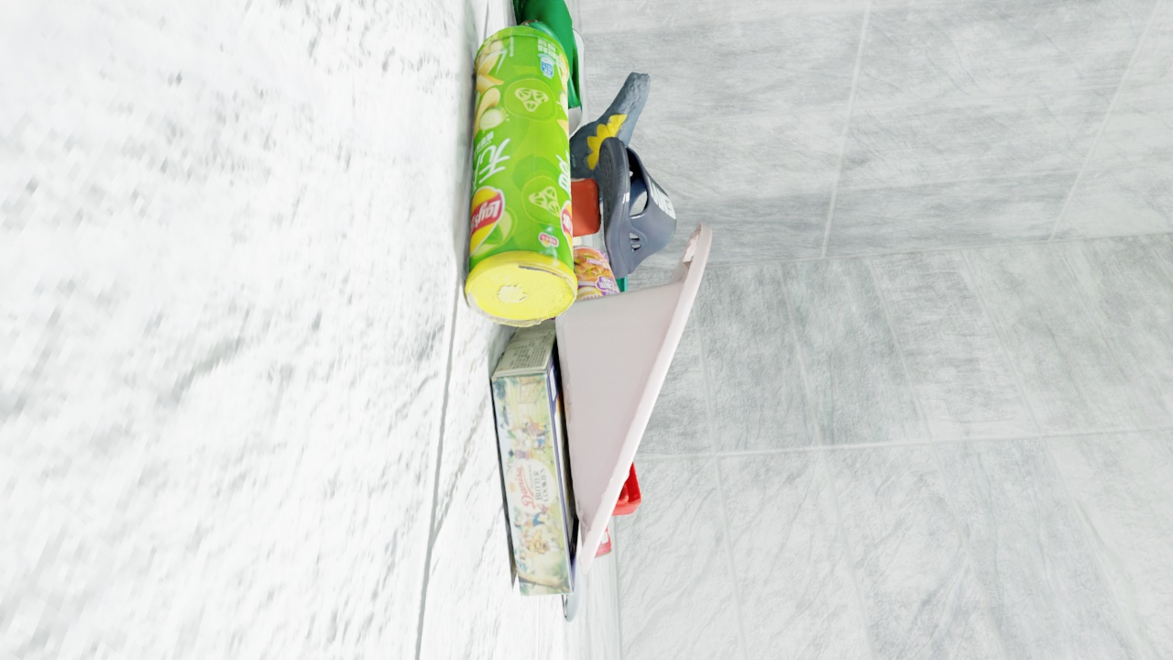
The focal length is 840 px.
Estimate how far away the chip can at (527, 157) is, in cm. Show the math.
Edge pixels: (521, 26), (521, 326)
Real size parallel to the image plane ≈ 20.9 cm
Size in pixels = 326 − 26 = 300 px
Depth = focal length × real size / size in pixels = 840 × 20.9 / 300 = 58.5 cm
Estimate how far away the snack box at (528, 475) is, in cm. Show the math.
Edge pixels: (519, 329), (548, 595)
Real size parallel to the image plane ≈ 22.5 cm
Size in pixels = √((548 − 519)² + (595 − 329)²) = 268 px
Depth = focal length × real size / size in pixels = 840 × 22.5 / 268 = 70.5 cm
